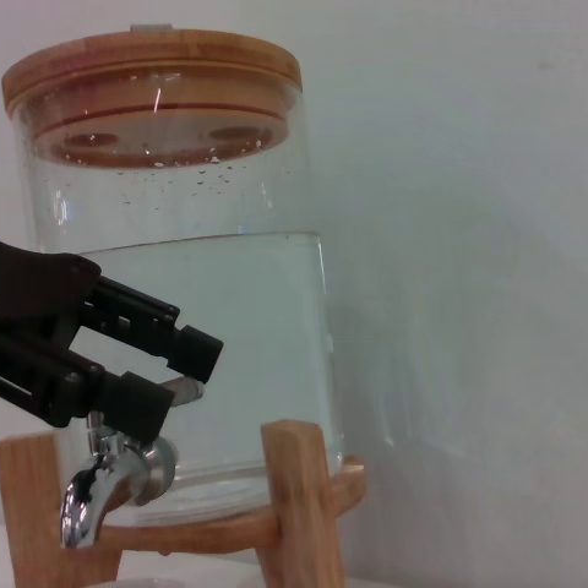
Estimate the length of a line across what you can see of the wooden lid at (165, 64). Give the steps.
Physical size ≈ 13.8 cm
Endpoints: (3, 79), (289, 53)
Size in the image = √((289 - 3)² + (79 - 53)²) = 287 px
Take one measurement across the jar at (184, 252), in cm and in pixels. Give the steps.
Physical size ≈ 22.2 cm
Endpoints: (141, 31), (235, 512)
Size in the image = √((235 - 141)² + (512 - 31)²) = 490 px
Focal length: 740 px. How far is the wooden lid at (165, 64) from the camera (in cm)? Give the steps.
Distance from the camera = focal length · physical size / size in the image = 740 · 13.8 / 287 = 35.6 cm
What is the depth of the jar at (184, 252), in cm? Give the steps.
Distance from the camera = focal length · physical size / size in the image = 740 · 22.2 / 490 = 33.5 cm
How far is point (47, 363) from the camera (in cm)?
23.5
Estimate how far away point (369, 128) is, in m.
0.483
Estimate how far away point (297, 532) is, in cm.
32.9
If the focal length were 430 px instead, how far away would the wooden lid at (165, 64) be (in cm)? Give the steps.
Distance from the camera = focal length · physical size / size in the image = 430 · 13.8 / 287 = 20.7 cm
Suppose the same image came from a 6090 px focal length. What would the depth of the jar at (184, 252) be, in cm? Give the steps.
Distance from the camera = focal length · physical size / size in the image = 6090 · 22.2 / 490 = 275.9 cm
